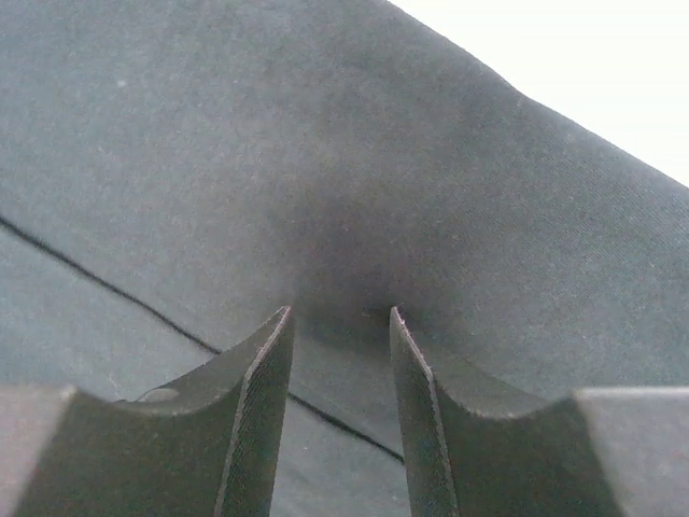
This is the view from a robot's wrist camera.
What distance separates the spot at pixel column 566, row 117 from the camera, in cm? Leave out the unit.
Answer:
11.0
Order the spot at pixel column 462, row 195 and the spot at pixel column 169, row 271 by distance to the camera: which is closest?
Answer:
spot at pixel column 462, row 195
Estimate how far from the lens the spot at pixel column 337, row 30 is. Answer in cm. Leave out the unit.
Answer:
11.6
